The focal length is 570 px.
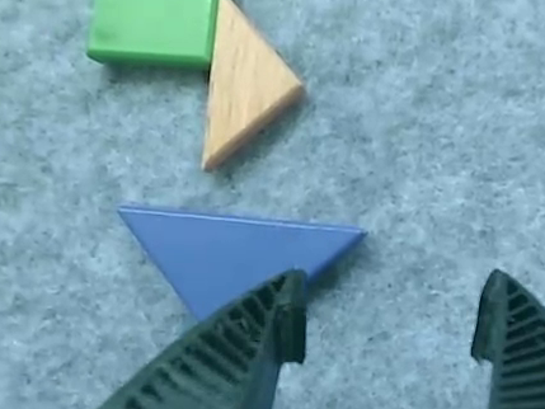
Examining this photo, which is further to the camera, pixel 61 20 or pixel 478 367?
pixel 61 20

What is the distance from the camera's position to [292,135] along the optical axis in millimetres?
156

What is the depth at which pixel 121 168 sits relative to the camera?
168mm

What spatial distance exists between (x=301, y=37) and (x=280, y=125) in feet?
0.082

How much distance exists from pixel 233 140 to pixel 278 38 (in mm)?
32

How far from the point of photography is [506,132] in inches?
5.62

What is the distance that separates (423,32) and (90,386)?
0.132m

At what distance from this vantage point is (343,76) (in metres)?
0.153

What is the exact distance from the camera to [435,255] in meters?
0.147

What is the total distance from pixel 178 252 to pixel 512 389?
0.299 ft

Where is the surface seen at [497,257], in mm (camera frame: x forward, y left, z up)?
(143, -58, -14)

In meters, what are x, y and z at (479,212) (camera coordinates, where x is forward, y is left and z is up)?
(0.144, -0.054, -0.002)

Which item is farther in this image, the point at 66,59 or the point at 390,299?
the point at 66,59

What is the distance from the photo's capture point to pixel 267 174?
6.19 inches

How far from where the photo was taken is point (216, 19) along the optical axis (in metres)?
0.153

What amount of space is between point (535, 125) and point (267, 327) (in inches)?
3.46

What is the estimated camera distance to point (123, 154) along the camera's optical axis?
0.168m

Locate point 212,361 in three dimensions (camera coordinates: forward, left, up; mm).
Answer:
(98, 10, -26)

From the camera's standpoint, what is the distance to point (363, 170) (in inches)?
5.95

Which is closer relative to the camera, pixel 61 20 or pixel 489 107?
pixel 489 107
